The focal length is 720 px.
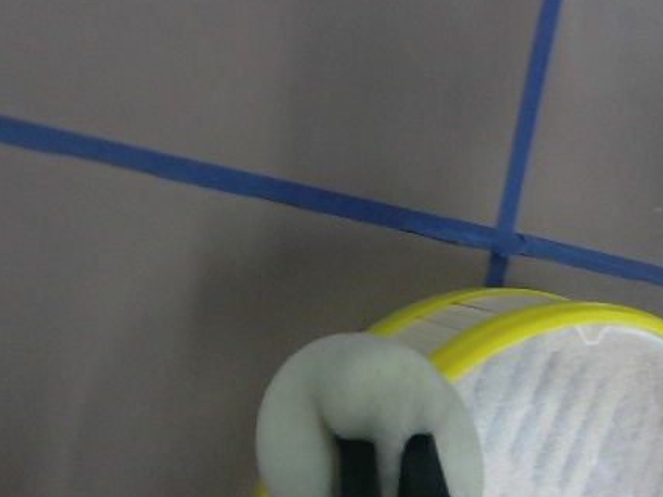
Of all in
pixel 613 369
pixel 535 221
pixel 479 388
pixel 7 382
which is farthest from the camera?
pixel 535 221

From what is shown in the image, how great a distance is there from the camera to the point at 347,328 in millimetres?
303

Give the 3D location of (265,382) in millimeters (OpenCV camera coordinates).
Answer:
(-26, 53, 291)

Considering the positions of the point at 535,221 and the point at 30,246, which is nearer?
the point at 30,246

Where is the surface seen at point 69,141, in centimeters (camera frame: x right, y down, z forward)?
(-9.6, -3.9, 26.3)

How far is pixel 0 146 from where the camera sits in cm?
25.5

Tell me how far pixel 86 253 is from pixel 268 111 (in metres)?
0.09

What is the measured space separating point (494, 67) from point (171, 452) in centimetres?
21.5

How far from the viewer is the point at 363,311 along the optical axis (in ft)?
1.00

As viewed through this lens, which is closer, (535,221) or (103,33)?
(103,33)

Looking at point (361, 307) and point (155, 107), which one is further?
point (361, 307)

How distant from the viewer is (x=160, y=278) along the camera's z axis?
275 mm

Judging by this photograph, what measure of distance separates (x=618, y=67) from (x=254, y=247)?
0.20 meters

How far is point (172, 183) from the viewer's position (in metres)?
0.28

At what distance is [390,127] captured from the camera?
309mm

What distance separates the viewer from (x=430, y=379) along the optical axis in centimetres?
17.0

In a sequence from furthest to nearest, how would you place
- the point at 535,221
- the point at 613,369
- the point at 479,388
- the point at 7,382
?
the point at 535,221 > the point at 613,369 > the point at 479,388 > the point at 7,382

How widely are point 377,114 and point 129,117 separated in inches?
4.05

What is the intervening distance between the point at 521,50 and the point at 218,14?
0.14 metres

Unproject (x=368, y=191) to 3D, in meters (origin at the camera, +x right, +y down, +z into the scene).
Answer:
(0.016, -0.024, 0.306)

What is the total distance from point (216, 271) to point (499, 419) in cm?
12.7

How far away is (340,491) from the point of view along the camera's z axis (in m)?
0.13

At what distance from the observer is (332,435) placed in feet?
0.53
